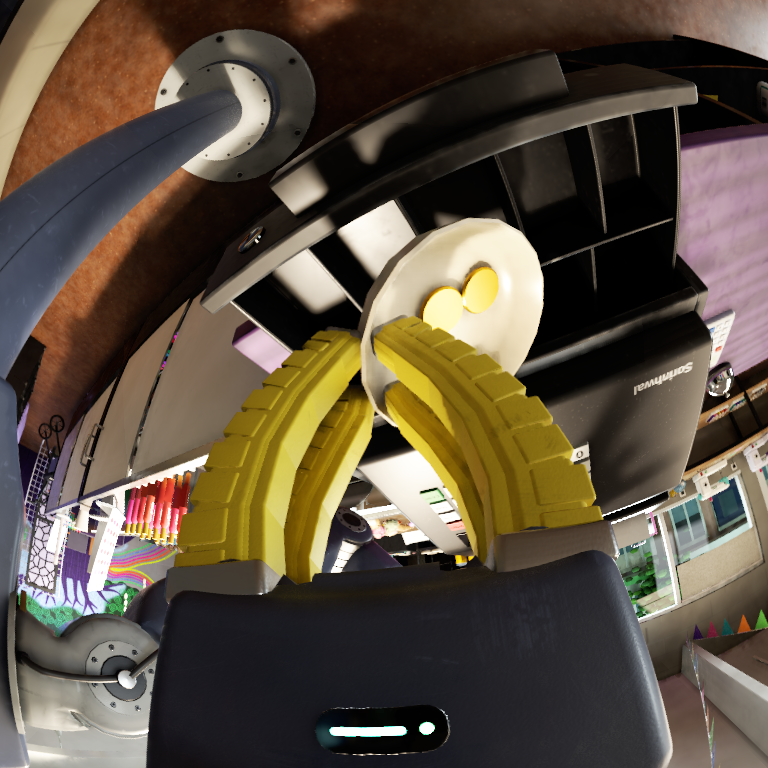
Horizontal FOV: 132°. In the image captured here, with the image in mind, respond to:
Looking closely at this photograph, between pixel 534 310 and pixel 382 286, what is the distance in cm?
10.1

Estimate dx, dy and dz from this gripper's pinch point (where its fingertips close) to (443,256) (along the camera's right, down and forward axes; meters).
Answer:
(0.033, -0.054, 0.002)

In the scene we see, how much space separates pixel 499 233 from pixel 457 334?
0.06 m

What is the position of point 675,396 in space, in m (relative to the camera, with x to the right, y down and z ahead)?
(0.248, 0.011, 0.206)

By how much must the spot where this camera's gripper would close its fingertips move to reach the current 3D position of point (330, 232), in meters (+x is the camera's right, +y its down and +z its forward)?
(-0.023, -0.071, 0.009)

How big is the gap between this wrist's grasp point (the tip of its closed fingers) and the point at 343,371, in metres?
0.03

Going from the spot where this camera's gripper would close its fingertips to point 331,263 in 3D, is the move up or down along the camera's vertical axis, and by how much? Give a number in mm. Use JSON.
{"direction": "up", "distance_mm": 75}

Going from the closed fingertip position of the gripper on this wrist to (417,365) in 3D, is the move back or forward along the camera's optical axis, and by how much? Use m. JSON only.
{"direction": "back", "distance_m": 0.040}

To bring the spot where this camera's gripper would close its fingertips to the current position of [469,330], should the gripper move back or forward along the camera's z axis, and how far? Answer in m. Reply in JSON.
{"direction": "forward", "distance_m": 0.037}

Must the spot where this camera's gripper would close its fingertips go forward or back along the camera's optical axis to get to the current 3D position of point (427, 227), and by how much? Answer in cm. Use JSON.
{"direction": "forward", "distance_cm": 7.4}

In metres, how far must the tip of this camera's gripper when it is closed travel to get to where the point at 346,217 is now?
0.08

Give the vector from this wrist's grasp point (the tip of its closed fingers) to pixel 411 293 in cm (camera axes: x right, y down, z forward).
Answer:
(1.7, -3.6, 0.5)

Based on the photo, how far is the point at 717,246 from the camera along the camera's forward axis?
0.744 ft

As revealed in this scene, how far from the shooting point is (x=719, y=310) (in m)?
0.31

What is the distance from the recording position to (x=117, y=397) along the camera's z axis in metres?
1.05

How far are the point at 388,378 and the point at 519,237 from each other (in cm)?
9.5

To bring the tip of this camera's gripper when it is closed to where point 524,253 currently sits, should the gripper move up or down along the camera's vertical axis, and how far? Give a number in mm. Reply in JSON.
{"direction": "up", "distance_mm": 58}

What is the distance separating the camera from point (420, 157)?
0.416 ft

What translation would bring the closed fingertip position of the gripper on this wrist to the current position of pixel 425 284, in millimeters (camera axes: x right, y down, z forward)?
(24, -41, 6)

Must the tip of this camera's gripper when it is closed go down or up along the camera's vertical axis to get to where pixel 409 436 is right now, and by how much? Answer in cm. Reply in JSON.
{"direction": "down", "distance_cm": 2.8}
